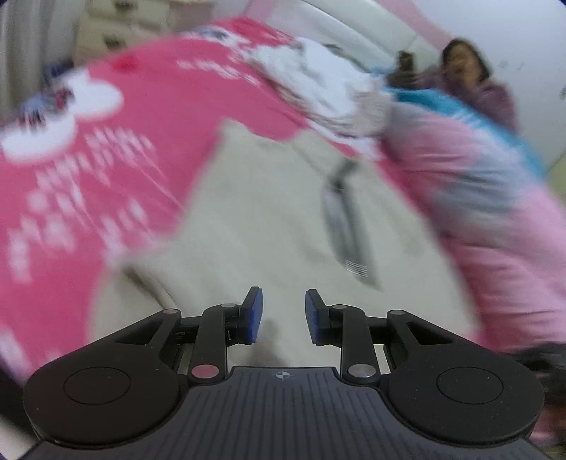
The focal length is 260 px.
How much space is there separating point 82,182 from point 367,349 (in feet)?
0.906

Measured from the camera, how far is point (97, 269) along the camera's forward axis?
0.177 metres

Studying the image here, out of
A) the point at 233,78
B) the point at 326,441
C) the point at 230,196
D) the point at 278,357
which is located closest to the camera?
the point at 326,441

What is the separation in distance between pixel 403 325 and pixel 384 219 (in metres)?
0.376

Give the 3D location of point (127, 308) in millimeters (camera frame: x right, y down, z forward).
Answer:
(-111, 53, 159)

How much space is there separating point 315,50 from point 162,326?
0.740m

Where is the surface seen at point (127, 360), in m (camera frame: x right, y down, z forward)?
(-0.045, 0.037, 0.060)

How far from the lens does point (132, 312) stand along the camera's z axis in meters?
0.159

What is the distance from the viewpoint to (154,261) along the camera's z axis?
19.2 cm

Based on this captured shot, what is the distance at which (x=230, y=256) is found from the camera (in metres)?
0.239

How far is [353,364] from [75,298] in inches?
7.97

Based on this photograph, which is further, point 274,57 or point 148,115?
point 274,57

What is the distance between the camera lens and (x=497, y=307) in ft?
1.216

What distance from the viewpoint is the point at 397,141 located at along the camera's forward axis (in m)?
0.612

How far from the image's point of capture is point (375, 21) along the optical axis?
903 mm

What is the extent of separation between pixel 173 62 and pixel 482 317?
2.661 ft

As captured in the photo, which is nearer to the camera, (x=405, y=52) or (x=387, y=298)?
(x=387, y=298)

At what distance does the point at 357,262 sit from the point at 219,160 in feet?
0.713

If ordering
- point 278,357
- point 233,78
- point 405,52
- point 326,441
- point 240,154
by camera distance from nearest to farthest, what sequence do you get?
1. point 326,441
2. point 278,357
3. point 240,154
4. point 233,78
5. point 405,52

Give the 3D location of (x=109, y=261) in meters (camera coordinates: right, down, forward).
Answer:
(-0.147, 0.024, 0.187)

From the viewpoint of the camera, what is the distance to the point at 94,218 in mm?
197

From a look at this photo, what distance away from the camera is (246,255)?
25.0 cm

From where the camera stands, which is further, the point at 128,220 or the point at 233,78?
the point at 233,78
